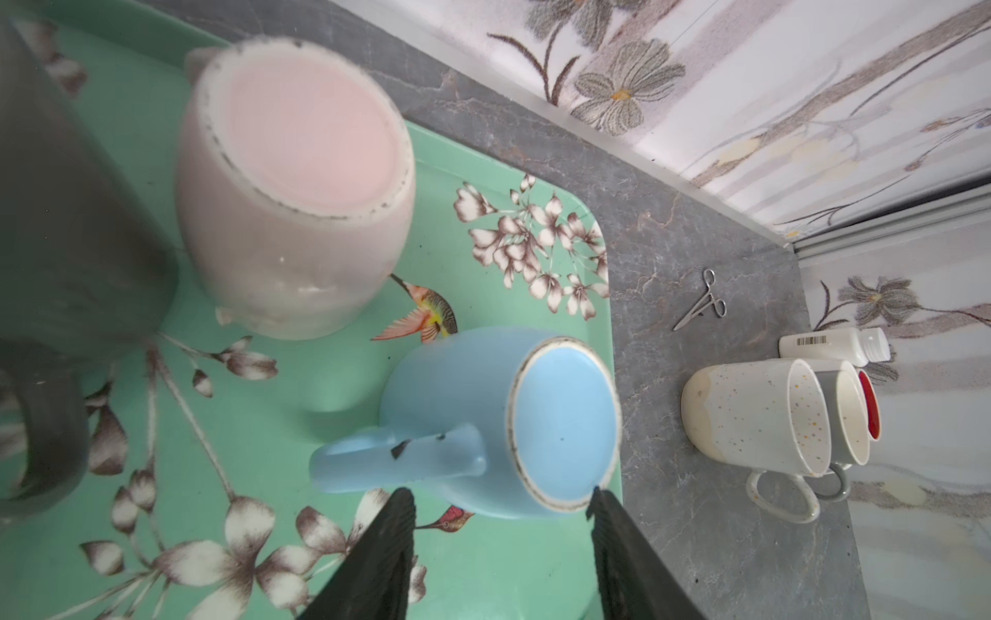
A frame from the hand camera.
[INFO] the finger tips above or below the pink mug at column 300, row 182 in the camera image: below
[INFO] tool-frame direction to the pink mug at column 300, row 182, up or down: up
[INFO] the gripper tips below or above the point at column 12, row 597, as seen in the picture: above
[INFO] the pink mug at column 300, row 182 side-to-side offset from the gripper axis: 5.3 centimeters left
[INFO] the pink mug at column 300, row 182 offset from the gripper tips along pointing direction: 3.4 centimeters
